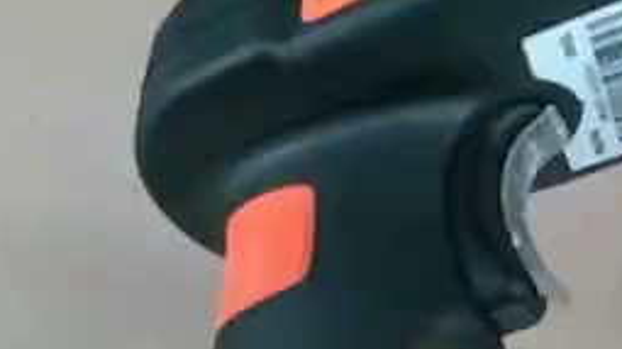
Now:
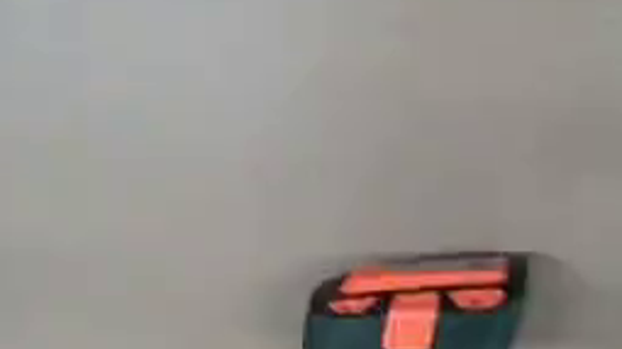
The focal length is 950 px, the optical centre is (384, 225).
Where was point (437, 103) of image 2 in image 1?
hidden
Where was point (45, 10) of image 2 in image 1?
out of view
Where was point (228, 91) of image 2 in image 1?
out of view
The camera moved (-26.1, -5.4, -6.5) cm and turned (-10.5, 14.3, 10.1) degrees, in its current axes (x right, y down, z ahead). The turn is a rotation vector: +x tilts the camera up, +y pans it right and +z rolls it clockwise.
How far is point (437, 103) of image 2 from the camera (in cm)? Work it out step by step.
In image 1: hidden, so can't triangulate
Depth ≈ 46.7 cm
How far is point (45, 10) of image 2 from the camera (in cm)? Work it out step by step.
In image 1: out of view, so can't triangulate
Depth ≈ 47.6 cm
